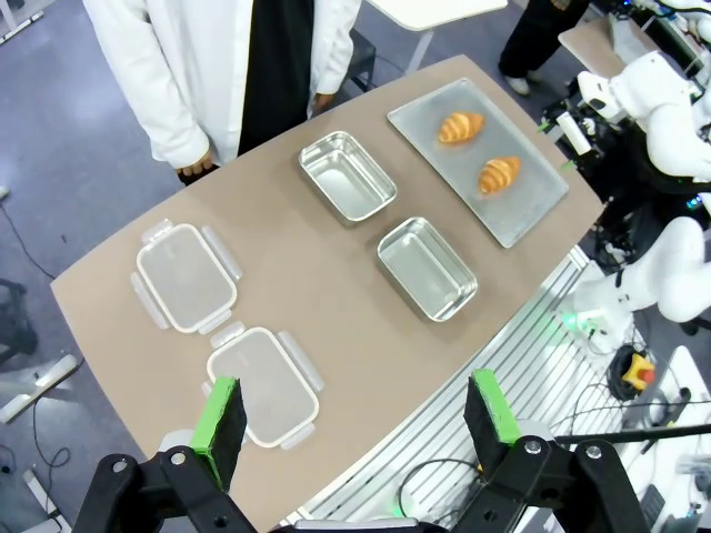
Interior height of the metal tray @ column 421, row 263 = 5.1 centimetres
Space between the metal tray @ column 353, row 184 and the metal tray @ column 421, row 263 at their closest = 5.3 centimetres
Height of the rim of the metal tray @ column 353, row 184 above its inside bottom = 4.9 centimetres
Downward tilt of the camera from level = 68°
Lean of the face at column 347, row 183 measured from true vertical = 89°
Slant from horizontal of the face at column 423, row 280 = 1°
